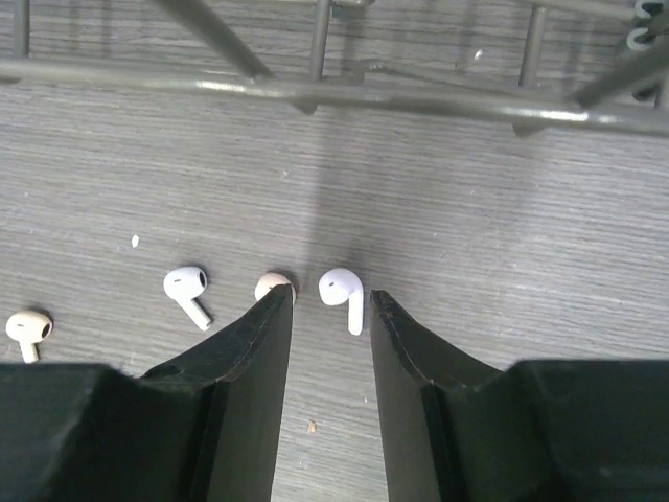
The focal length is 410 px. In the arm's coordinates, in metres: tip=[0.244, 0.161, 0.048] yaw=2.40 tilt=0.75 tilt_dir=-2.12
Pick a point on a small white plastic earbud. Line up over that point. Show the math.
Small white plastic earbud: at (28, 326)
Going straight down, the gripper lands at: (339, 285)
Gap right in the picture ≈ -0.155 m
Gap up in the picture ≈ -0.028 m
Picture right, in the arm's axes = (cos(yaw), sin(yaw)) = (cos(2.40), sin(2.40)) = (-0.737, 0.675)
Picture up, in the arm's axes = (-sin(yaw), cos(yaw)) = (-0.675, -0.737)
Move = gap right · picture right + gap up · picture up = -0.155 · (-0.737, 0.675) + (-0.028) · (-0.675, -0.737) = (0.133, -0.084) m
Target = tip + move = (0.244, 0.161) + (0.133, -0.084) = (0.377, 0.077) m
Distance to move = √(0.133² + (-0.084)²) = 0.157 m
Lined up already (within 0.02 m)? 0.157 ≥ 0.02, so no
